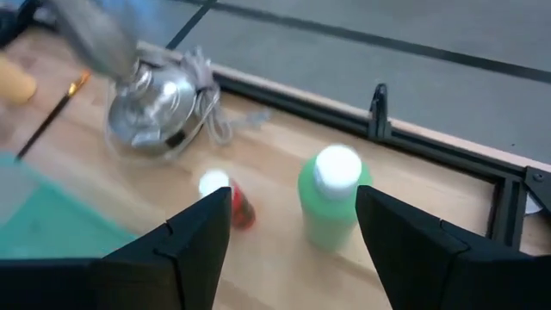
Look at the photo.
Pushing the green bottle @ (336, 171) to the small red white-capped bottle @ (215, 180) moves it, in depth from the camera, farther
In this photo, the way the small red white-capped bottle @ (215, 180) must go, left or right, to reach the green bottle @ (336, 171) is right.
